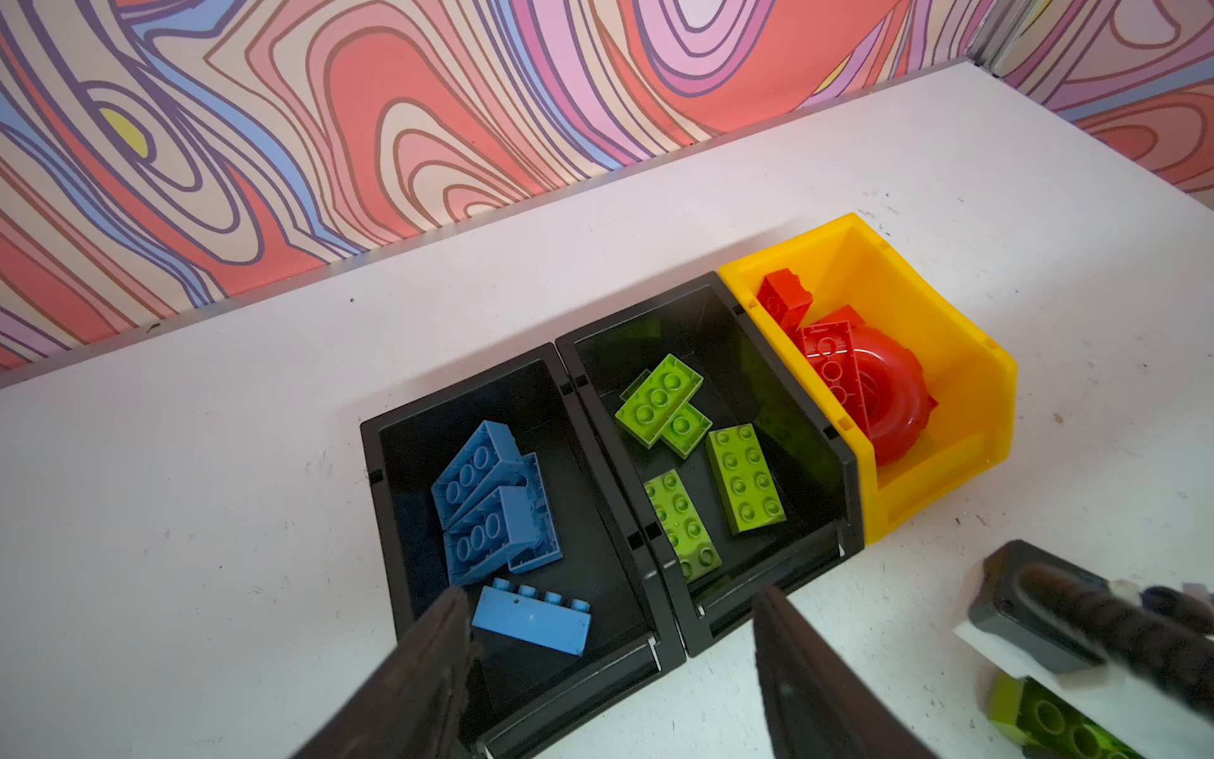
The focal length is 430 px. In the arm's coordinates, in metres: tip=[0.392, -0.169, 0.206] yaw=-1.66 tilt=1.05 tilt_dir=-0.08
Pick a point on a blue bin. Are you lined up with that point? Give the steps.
Blue bin: at (460, 388)
Where the gripper would land if lowered vertically: (614, 648)
Gap right in the image ≈ -0.091 m
Gap up in the image ≈ 0.125 m
Image right, in the arm's axes = (cos(yaw), sin(yaw)) = (cos(-1.66), sin(-1.66)) = (-0.089, -0.996)
Image up, in the arm's axes = (-sin(yaw), cos(yaw)) = (0.996, -0.089)
Move = gap right × image right + gap up × image up = -0.091 × (-0.089, -0.996) + 0.125 × (0.996, -0.089) = (0.133, 0.080) m
Target = tip + move = (0.392, -0.169) + (0.133, 0.080) = (0.525, -0.089) m
Length of the move = √(0.133² + 0.080²) = 0.155 m
Lined up (within 0.02 m)? 0.155 ≥ 0.02, so no
